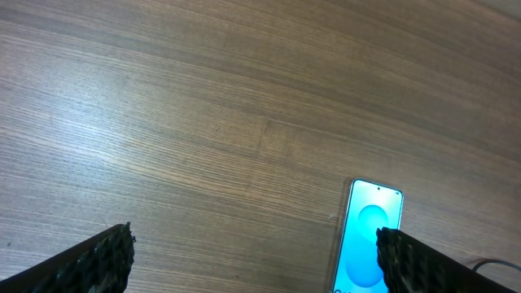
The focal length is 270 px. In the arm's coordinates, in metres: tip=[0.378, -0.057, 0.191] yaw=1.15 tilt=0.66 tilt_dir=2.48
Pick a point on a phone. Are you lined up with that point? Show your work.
Phone: at (375, 202)
Going straight down, the gripper lands at: (226, 210)
Error right in the image ≈ 0.181 m
Error up in the image ≈ 0.009 m
Image right, in the arm's axes = (cos(yaw), sin(yaw)) = (cos(1.15), sin(1.15)) = (0.408, 0.913)
Image up, in the arm's axes = (-sin(yaw), cos(yaw)) = (-0.913, 0.408)
Move = error right × image right + error up × image up = 0.181 × (0.408, 0.913) + 0.009 × (-0.913, 0.408) = (0.066, 0.169) m
Goal = tip + move = (0.378, -0.057) + (0.066, 0.169) = (0.444, 0.112) m
Length of the move = √(0.066² + 0.169²) = 0.181 m
Lined up (within 0.02 m)? 0.181 ≥ 0.02, so no
